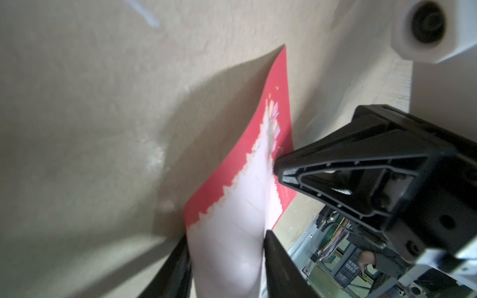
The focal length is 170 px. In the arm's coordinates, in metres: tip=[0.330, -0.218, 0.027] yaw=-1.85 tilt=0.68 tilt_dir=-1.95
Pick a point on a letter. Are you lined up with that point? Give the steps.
Letter: pixel (232, 211)
Going straight down, the gripper lands at: (227, 240)
Error right in the image ≈ 0.000 m
Error up in the image ≈ 0.027 m
Image right, in the arm's axes = (cos(yaw), sin(yaw)) = (cos(-1.85), sin(-1.85)) = (-0.276, -0.961)
Image up, in the arm's axes = (-sin(yaw), cos(yaw)) = (0.961, -0.276)
Move = error right × image right + error up × image up = 0.000 × (-0.276, -0.961) + 0.027 × (0.961, -0.276) = (0.026, -0.007) m
Target = tip + move = (0.330, -0.218) + (0.026, -0.007) = (0.356, -0.225) m
Distance to move = √(0.026² + (-0.007)²) = 0.027 m
Lined up (within 0.02 m)? 0.027 ≥ 0.02, so no
